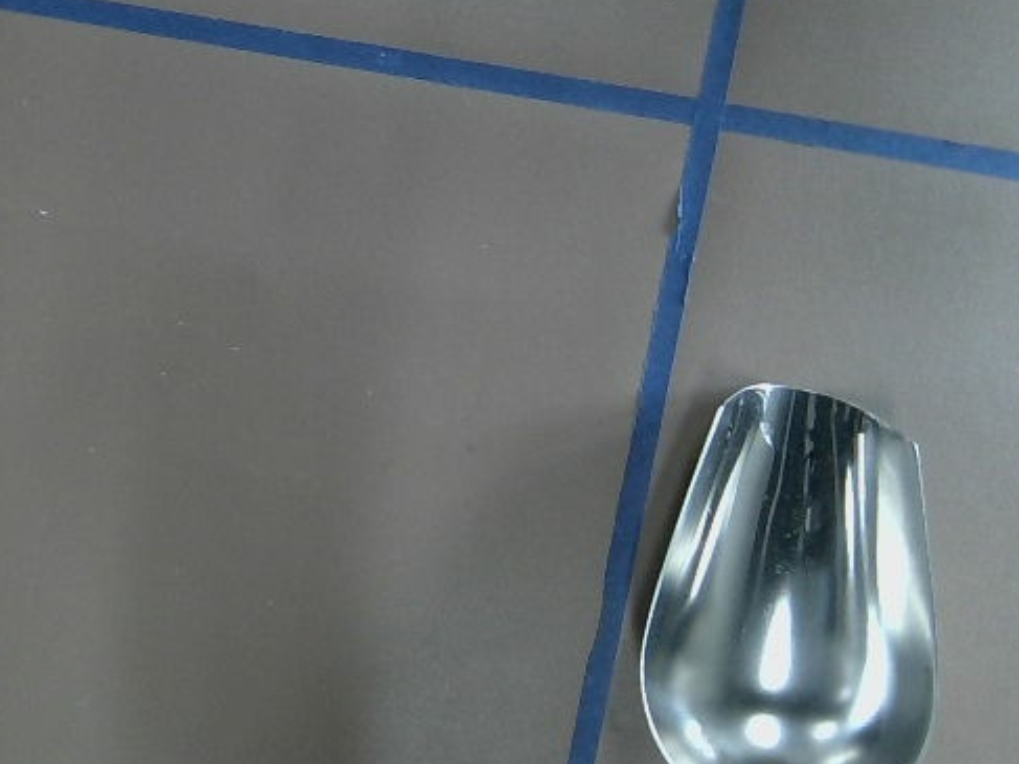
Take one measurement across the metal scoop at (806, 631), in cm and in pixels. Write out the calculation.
Actual size: about 9.6 cm
Endpoints: (647, 631), (934, 631)
Apparent size = 934 - 647 = 287 px
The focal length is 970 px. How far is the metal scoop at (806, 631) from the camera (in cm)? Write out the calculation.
Depth = focal length * actual size / apparent size = 970 * 9.6 / 287 = 32.4 cm
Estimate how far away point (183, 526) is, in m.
0.371
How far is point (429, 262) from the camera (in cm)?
36.3
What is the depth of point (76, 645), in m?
0.374
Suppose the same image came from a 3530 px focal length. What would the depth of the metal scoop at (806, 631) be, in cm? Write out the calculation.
Depth = focal length * actual size / apparent size = 3530 * 9.6 / 287 = 118.1 cm
